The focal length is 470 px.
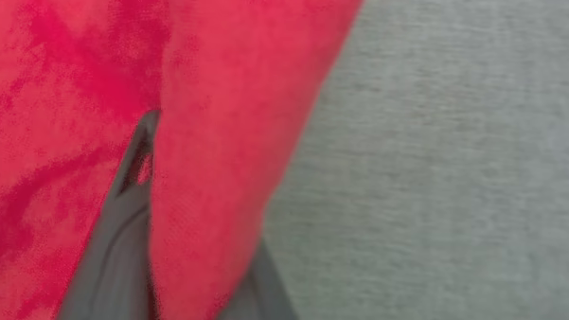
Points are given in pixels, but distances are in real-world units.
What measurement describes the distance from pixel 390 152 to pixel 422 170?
1.1 centimetres

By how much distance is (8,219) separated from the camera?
10.6cm

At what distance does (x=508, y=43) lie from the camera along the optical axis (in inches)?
6.39

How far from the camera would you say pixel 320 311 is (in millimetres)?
148

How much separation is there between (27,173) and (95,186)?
1.7cm

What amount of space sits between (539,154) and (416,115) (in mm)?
37

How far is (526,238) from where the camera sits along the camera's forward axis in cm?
15.6

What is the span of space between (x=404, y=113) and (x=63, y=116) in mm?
103

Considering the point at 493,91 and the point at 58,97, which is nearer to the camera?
the point at 58,97

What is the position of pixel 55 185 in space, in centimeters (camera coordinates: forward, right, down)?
(11.0, -5.8, 0.7)

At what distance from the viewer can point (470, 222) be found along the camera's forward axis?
155 mm

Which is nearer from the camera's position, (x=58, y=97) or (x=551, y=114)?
(x=58, y=97)

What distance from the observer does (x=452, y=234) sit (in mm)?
154

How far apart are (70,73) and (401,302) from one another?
11.5 cm

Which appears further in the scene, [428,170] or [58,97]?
[428,170]

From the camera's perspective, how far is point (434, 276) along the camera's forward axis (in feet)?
0.500

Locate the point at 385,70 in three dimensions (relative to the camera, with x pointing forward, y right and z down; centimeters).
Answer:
(15.6, 3.1, -2.9)

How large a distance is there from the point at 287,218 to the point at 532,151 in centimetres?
7.6

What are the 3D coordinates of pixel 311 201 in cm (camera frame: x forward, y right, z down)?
(14.9, 0.7, 1.2)

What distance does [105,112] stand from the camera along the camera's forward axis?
0.114 metres

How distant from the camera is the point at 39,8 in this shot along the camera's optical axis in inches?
4.42
